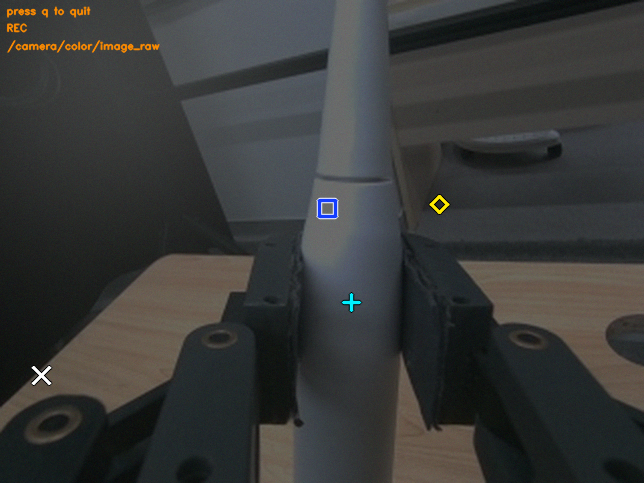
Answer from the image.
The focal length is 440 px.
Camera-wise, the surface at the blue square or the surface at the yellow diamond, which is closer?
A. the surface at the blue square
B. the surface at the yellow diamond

A

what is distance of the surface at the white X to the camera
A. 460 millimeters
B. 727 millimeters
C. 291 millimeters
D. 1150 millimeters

A

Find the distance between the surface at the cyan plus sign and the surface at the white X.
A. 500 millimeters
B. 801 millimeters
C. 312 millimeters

A

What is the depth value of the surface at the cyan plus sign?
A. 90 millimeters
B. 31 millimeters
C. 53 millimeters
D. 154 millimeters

A

